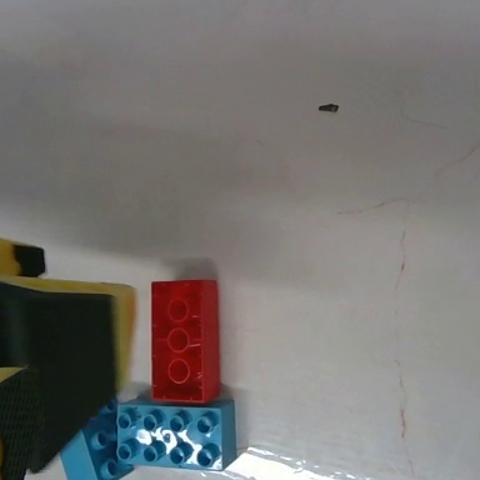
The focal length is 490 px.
Input: Compared with the red lego at 185,341, does the blue legos have more room between it and the photo's bottom edge? Answer in JSON.
Output: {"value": "no"}
Input: Reading the photo as a north-up map, which of the red lego at 185,341 or the blue legos would you reach first when walking in from its northern edge? Answer in JSON.
Output: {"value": "the red lego"}
